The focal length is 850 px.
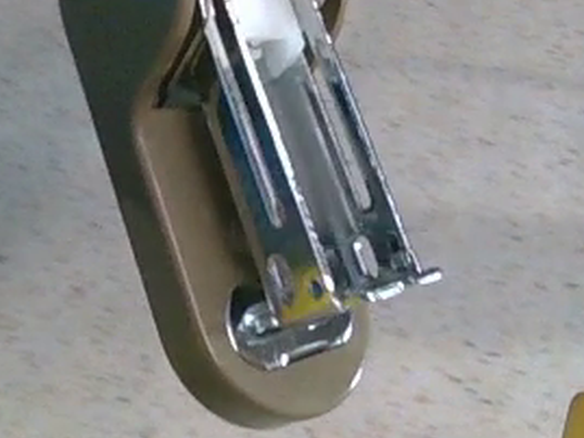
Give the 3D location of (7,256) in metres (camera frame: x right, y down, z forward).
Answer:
(-0.118, 0.016, 0.349)

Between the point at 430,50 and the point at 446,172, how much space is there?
0.307ft

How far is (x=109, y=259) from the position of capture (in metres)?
0.356

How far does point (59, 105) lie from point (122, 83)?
1.090 ft

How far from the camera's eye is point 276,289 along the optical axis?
9.0cm

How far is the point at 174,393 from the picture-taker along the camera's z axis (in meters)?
0.322

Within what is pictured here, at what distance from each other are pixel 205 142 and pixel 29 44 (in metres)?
0.371

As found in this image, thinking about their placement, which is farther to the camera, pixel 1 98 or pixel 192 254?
pixel 1 98

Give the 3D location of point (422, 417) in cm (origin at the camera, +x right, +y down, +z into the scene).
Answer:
(4.8, 7.3, 32.9)

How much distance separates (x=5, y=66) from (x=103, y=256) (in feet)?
0.438

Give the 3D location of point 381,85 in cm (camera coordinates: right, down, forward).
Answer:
(4.7, -7.1, 44.8)

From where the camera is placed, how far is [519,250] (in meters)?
0.387

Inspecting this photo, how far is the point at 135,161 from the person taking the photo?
0.093m

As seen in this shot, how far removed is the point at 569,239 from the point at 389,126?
10.0cm

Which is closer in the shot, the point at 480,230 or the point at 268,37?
the point at 268,37

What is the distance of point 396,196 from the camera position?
0.399 m

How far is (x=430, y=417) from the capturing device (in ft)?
1.081

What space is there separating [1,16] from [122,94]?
392 millimetres

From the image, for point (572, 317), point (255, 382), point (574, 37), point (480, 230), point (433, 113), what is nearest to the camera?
point (255, 382)

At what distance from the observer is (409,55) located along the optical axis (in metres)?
0.467

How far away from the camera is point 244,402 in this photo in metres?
0.091

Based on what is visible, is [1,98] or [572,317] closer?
[572,317]

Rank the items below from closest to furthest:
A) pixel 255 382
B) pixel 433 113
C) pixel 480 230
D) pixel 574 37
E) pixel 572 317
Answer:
1. pixel 255 382
2. pixel 572 317
3. pixel 480 230
4. pixel 433 113
5. pixel 574 37
